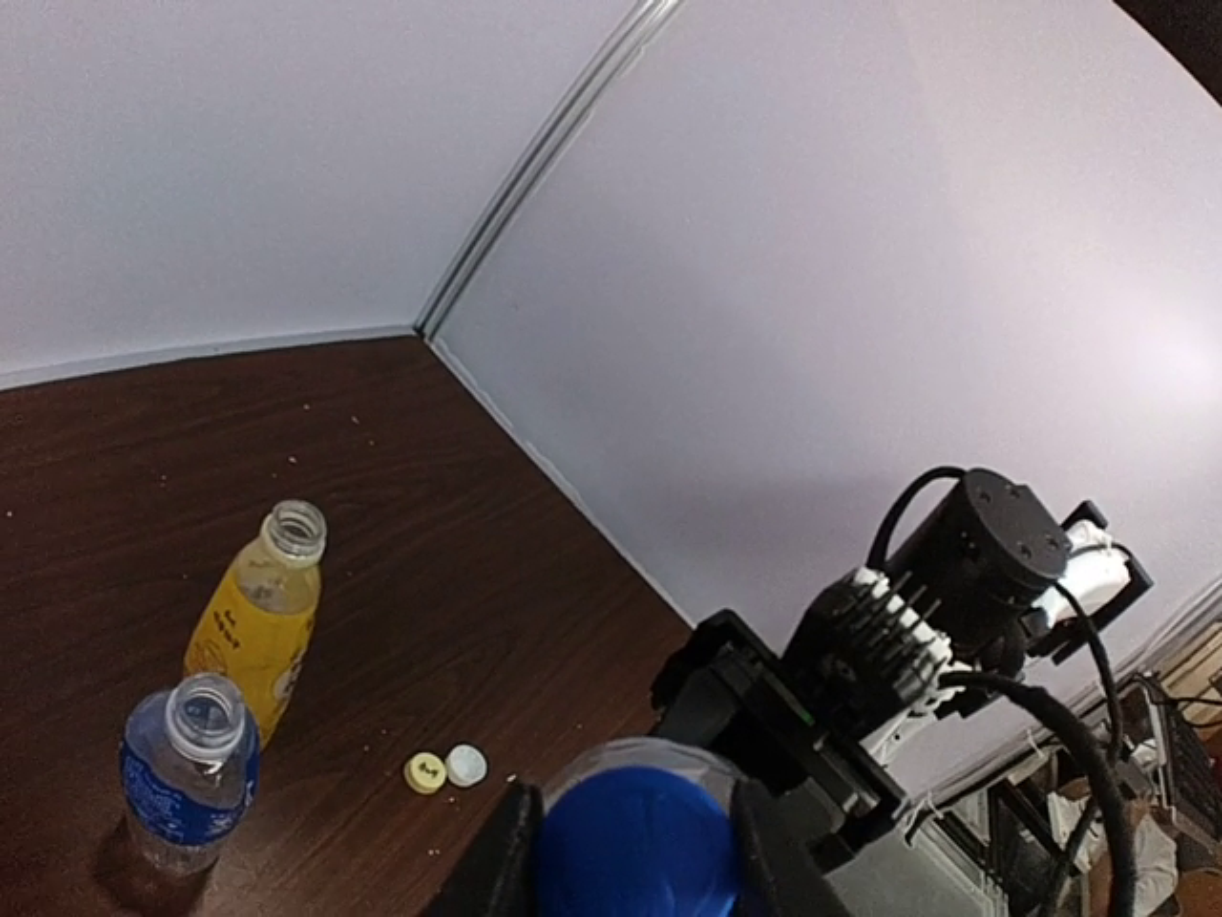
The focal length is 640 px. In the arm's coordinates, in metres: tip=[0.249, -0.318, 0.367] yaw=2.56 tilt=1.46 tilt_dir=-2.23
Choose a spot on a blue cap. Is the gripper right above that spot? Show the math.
Blue cap: at (634, 841)
Spot straight below the gripper: (635, 811)
Gap right in the image: about -0.007 m
Gap up in the image: about -0.011 m
Image right, in the arm's axes = (cos(yaw), sin(yaw)) = (cos(2.56), sin(2.56)) = (-0.836, 0.549)
Image up, in the arm's axes = (-sin(yaw), cos(yaw)) = (-0.549, -0.836)
Move = gap right * image right + gap up * image up = -0.007 * (-0.836, 0.549) + (-0.011) * (-0.549, -0.836) = (0.012, 0.005) m
Target = tip + move = (0.249, -0.318) + (0.012, 0.005) = (0.261, -0.313) m
Distance to move = sqrt(0.012^2 + 0.005^2) = 0.013 m
Lined up (within 0.02 m)? 0.013 < 0.02, so yes
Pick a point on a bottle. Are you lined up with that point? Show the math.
Bottle: at (256, 621)
Spot straight below the gripper: (635, 811)
Gap right in the image: about -0.086 m
Gap up in the image: about 0.138 m
Image right, in the arm's axes = (cos(yaw), sin(yaw)) = (cos(2.56), sin(2.56)) = (-0.836, 0.549)
Image up, in the arm's axes = (-sin(yaw), cos(yaw)) = (-0.549, -0.836)
Move = gap right * image right + gap up * image up = -0.086 * (-0.836, 0.549) + 0.138 * (-0.549, -0.836) = (-0.004, -0.163) m
Target = tip + move = (0.249, -0.318) + (-0.004, -0.163) = (0.245, -0.481) m
Distance to move = sqrt((-0.004)^2 + (-0.163)^2) = 0.163 m
Lined up (within 0.02 m)? 0.163 >= 0.02, so no
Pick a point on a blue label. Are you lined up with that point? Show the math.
Blue label: at (180, 820)
Spot straight below the gripper: (635, 811)
Gap right in the image: about -0.078 m
Gap up in the image: about 0.038 m
Image right, in the arm's axes = (cos(yaw), sin(yaw)) = (cos(2.56), sin(2.56)) = (-0.836, 0.549)
Image up, in the arm's axes = (-sin(yaw), cos(yaw)) = (-0.549, -0.836)
Move = gap right * image right + gap up * image up = -0.078 * (-0.836, 0.549) + 0.038 * (-0.549, -0.836) = (0.044, -0.075) m
Target = tip + move = (0.249, -0.318) + (0.044, -0.075) = (0.293, -0.393) m
Distance to move = sqrt(0.044^2 + (-0.075)^2) = 0.087 m
Lined up (within 0.02 m)? 0.087 >= 0.02, so no
